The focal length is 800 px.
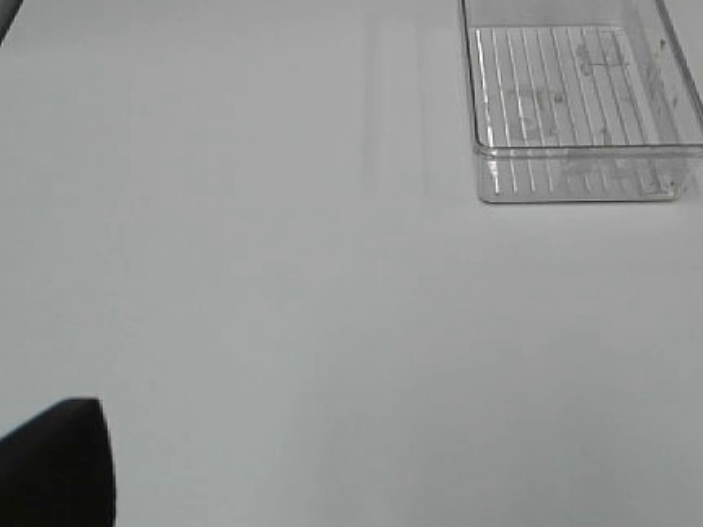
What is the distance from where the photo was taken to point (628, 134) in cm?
50.2

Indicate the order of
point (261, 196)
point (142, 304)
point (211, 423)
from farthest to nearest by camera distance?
point (261, 196), point (142, 304), point (211, 423)

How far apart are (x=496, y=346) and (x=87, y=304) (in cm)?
21.7

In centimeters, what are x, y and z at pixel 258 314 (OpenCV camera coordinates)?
(-4.9, 2.7, 43.2)

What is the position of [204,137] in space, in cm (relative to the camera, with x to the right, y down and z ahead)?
(-9.2, -8.0, 51.7)

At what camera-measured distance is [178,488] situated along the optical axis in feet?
1.230

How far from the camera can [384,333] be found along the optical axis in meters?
0.420

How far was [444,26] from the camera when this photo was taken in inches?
22.73

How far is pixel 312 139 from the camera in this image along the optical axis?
0.512 metres

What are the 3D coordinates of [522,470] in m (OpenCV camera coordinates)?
(0.079, 0.095, 0.369)

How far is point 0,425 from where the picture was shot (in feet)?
1.313

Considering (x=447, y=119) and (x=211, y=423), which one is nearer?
(x=211, y=423)

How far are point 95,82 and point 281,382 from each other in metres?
0.270

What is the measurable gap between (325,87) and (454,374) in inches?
9.20

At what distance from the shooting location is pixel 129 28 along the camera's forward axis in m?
0.589

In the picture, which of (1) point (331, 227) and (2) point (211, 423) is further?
(1) point (331, 227)

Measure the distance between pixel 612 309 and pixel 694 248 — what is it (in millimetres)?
68

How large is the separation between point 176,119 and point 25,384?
0.641 ft

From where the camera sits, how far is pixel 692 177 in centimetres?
47.8

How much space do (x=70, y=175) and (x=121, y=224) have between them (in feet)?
0.178

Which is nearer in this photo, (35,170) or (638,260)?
(638,260)

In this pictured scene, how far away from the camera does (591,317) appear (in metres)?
0.419

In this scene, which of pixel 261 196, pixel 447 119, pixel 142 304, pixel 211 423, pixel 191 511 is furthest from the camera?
pixel 447 119
